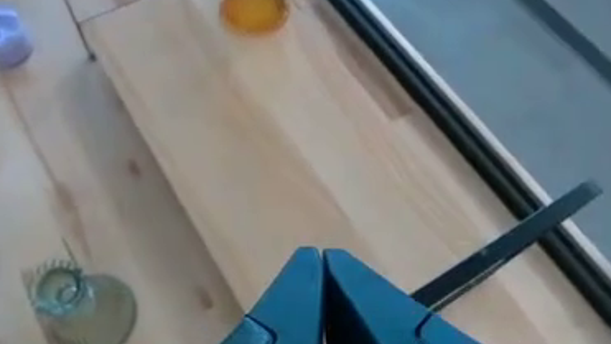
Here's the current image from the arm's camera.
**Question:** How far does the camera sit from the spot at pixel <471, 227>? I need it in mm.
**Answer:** about 441mm

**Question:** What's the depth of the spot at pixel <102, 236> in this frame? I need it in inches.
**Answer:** about 18.3in

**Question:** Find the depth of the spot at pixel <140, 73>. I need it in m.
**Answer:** about 0.495m

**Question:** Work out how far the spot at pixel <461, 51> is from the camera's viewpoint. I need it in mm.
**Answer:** about 1693mm

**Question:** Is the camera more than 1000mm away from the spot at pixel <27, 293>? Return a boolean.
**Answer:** false

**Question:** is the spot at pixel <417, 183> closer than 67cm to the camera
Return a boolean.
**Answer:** true

